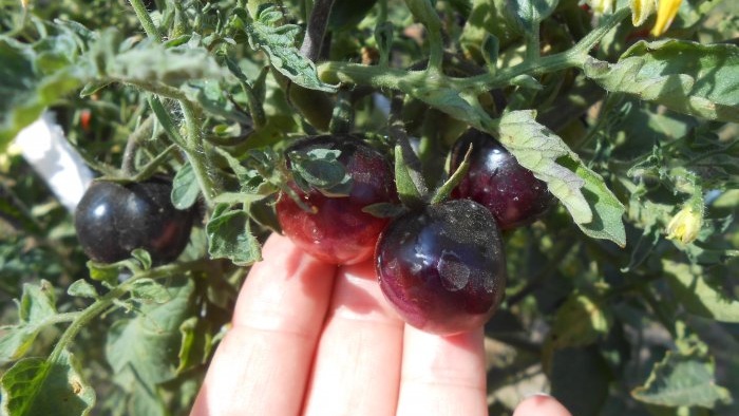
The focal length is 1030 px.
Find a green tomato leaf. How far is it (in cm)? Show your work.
Location: (564, 175)
Endpoints: (504, 114), (625, 243)
Size in pixels = √((625 − 504)² + (243 − 114)²) = 177 px
Real size ≈ 3.6 cm
Depth = focal length × real size / size in pixels = 1030 × 3.6 / 177 = 20.9 cm
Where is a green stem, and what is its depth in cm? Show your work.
Location: (469, 82)
Endpoints: (325, 80), (627, 15)
Size in pixels = √((627 − 325)² + (80 − 15)²) = 309 px
Real size ≈ 6.7 cm
Depth = focal length × real size / size in pixels = 1030 × 6.7 / 309 = 22.3 cm
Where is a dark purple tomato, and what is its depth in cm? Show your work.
Location: (442, 266)
Endpoints: (439, 204), (447, 334)
Size in pixels = √((447 − 439)² + (334 − 204)²) = 130 px
Real size ≈ 2.9 cm
Depth = focal length × real size / size in pixels = 1030 × 2.9 / 130 = 23.0 cm
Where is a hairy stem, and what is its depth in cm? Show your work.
Location: (109, 301)
Endpoints: (49, 355), (202, 261)
Size in pixels = √((202 − 49)² + (355 − 261)²) = 180 px
Real size ≈ 4.2 cm
Depth = focal length × real size / size in pixels = 1030 × 4.2 / 180 = 24.0 cm
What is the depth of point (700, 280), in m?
0.28
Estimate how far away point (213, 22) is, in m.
0.22
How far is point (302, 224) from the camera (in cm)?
23.8
